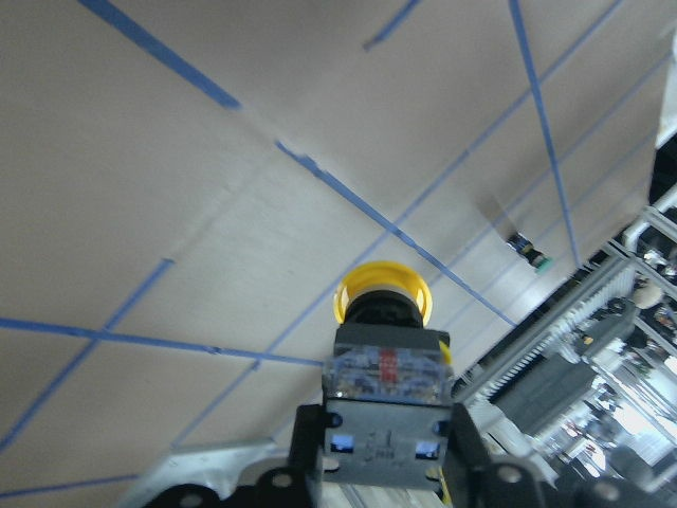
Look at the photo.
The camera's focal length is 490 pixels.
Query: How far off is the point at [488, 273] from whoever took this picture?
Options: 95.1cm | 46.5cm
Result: 95.1cm
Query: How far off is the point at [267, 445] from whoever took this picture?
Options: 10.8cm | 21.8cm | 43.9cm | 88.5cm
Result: 88.5cm
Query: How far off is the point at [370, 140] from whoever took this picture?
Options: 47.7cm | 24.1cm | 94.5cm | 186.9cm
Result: 47.7cm
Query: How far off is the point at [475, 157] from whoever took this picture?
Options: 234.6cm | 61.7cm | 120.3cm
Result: 61.7cm
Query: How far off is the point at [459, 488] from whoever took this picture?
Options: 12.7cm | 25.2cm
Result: 12.7cm
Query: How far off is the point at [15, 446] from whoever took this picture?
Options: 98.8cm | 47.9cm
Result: 47.9cm
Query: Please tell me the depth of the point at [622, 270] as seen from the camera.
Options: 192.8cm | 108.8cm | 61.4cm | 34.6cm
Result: 192.8cm
